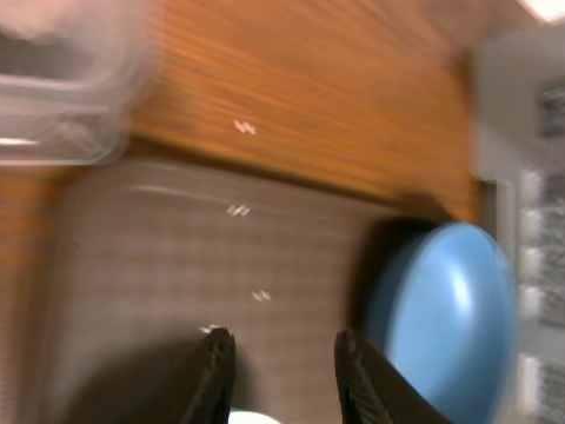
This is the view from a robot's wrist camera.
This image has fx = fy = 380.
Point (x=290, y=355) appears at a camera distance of 10.6 inches.
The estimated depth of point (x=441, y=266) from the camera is 14.7 inches.
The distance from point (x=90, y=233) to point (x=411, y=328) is 11.3 inches.
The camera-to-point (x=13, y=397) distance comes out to 6.8 inches.
